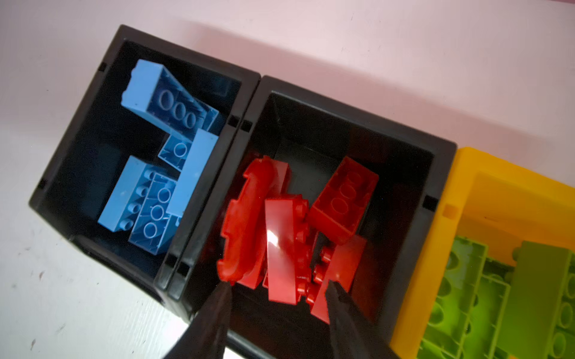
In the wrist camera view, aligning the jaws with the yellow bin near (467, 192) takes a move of 9.9 cm to the right and 3.4 cm up.
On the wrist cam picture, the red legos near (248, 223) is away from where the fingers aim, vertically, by 0.3 cm up.
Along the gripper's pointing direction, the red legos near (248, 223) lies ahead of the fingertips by 4.6 cm.
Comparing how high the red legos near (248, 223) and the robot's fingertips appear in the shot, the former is higher.
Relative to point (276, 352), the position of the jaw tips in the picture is higher.
